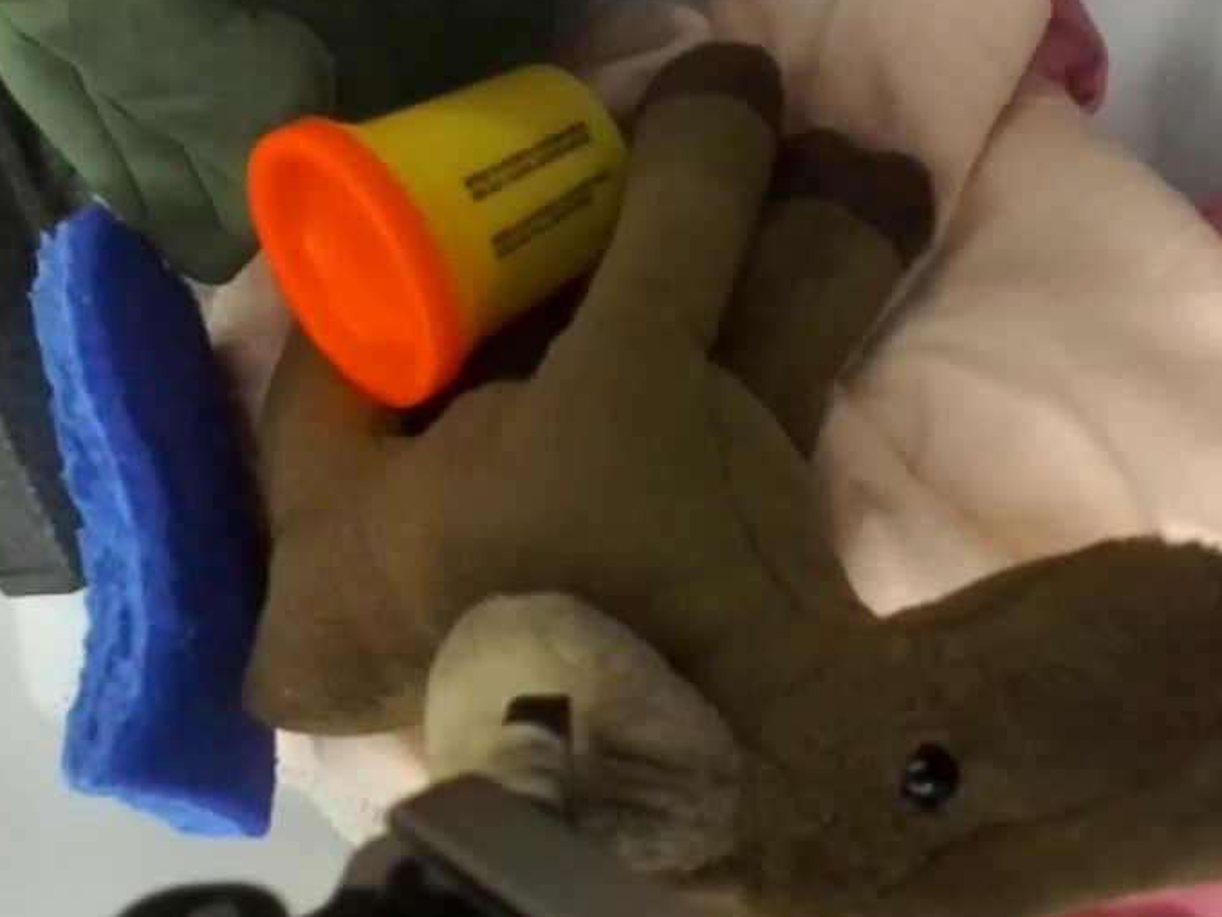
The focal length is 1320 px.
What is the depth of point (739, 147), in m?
0.233
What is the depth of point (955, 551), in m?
0.231
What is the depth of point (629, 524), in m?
0.173
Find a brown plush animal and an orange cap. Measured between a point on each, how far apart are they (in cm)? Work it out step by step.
Brown plush animal: at (1024, 748), depth ≈ 14.2 cm
Orange cap: at (351, 248), depth ≈ 20.8 cm
Difference in the image plane ≈ 11.3 cm
Depth difference = 20.8 - 14.2 = 6.6 cm
Straight-line distance = √(difference in the image plane² + depth difference²) = √(11.3² + 6.6²) = 13.1 cm
